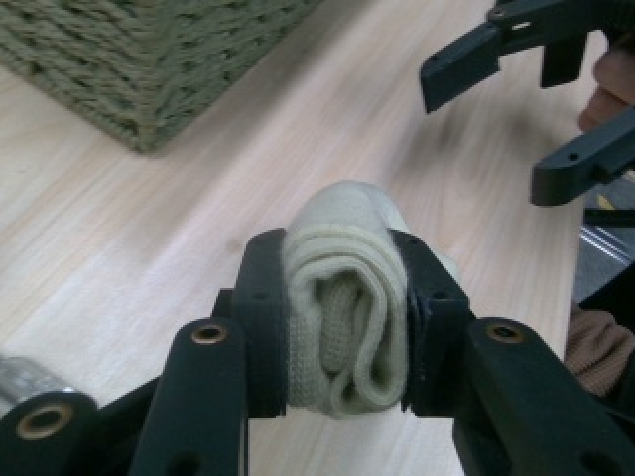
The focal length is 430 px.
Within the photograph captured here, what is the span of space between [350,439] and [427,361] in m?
0.097

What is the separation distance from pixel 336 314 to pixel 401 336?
1.2 centimetres

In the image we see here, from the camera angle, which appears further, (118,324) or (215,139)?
(215,139)

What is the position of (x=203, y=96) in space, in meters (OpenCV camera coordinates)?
(-0.051, -0.063, 0.187)

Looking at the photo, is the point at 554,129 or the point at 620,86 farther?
the point at 554,129

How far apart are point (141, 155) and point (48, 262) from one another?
0.189 feet

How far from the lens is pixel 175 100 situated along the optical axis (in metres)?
0.168

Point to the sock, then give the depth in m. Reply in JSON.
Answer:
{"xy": [348, 320], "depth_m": 0.077}

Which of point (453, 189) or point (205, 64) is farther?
point (453, 189)

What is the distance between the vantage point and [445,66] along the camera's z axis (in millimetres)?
184

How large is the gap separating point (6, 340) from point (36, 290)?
18 millimetres

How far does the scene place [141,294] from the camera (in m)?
0.149

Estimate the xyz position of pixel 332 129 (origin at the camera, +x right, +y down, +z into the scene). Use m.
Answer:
(0.007, -0.055, 0.220)

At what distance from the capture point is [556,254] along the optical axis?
0.232 meters

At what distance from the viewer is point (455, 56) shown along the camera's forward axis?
185 mm

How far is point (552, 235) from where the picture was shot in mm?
239

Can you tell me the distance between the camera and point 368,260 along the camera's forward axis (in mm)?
75

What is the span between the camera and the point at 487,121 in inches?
10.61
